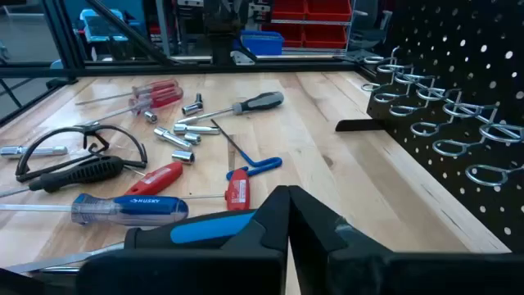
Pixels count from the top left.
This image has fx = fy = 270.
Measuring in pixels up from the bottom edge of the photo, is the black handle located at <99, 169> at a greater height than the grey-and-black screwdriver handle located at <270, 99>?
no
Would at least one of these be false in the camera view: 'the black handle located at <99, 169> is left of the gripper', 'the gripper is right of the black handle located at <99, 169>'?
no
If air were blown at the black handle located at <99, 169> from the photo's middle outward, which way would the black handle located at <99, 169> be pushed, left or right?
left
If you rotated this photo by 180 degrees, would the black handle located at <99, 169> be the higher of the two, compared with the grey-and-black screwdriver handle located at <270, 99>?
yes
